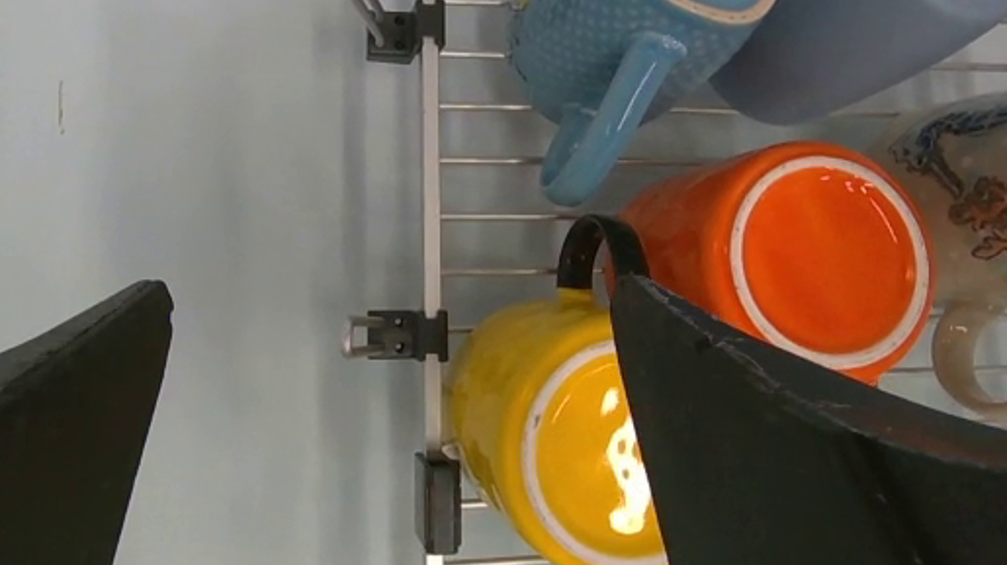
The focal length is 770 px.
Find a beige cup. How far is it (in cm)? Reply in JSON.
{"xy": [949, 151], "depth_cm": 29.6}
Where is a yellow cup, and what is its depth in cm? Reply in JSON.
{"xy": [536, 395], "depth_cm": 22.8}
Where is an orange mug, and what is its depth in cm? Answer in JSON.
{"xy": [792, 239], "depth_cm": 24.9}
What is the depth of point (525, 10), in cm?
30.2
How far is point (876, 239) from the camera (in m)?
0.252
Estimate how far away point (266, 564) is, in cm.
33.3
